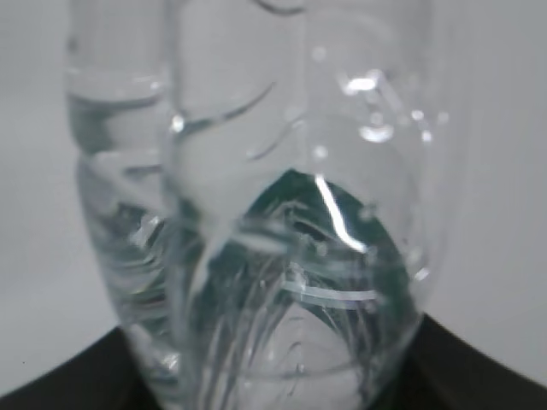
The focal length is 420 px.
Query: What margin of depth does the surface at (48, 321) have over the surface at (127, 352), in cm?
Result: 20.1
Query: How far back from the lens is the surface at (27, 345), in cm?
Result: 26.1
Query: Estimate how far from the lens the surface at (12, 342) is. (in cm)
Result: 24.8
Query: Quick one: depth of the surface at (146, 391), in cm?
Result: 7.0
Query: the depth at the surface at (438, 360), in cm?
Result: 7.1
